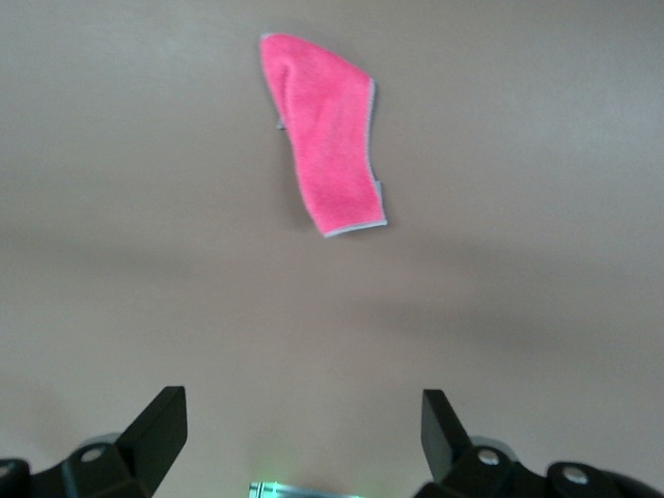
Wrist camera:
Q: Teleop here, how wide is the pink-red towel so I can set the jaws? Give it in centimetres. Just the number.
A: 9.5
Q: Measure longest side of the pink-red towel. Give it in centimetres. Just the number.
A: 21.2
Q: How far into the scene is the pink-red towel, counting from the camera? Give it in centimetres. Just the number.
A: 43.9
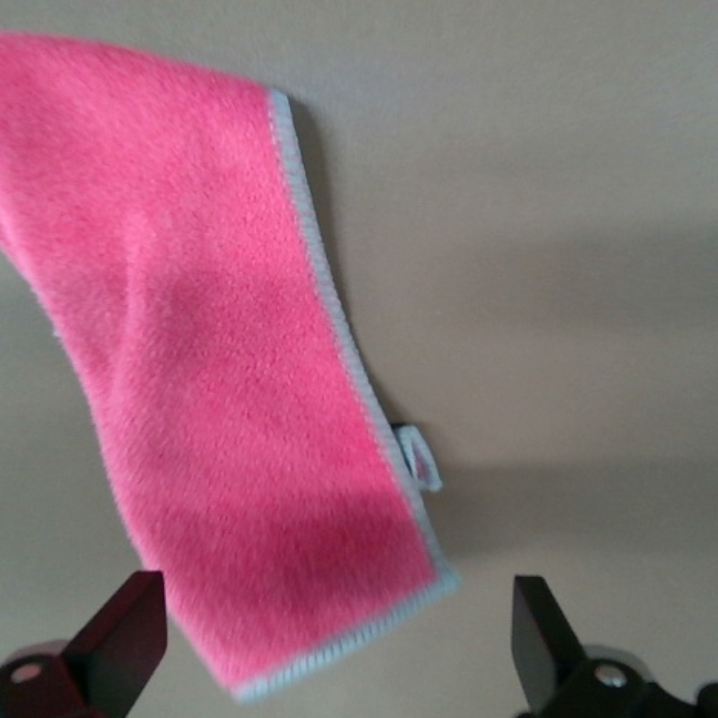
Q: How far into the scene is the pink-red towel, counting from the camera? Give it in centimetres. Just the number.
A: 18.0
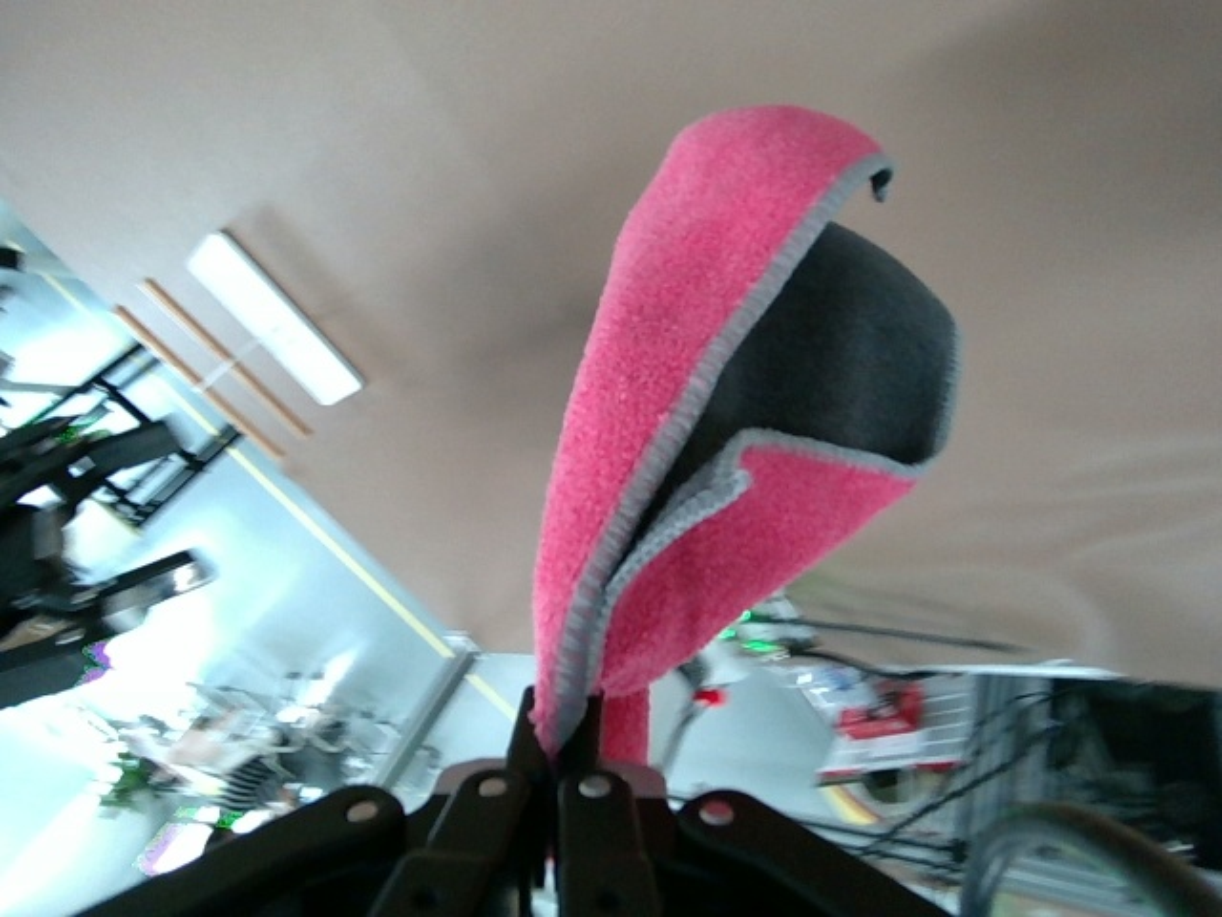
Q: How far into the scene is the towel, counting from the camera? Give it in centimetres. Just the number.
A: 18.3
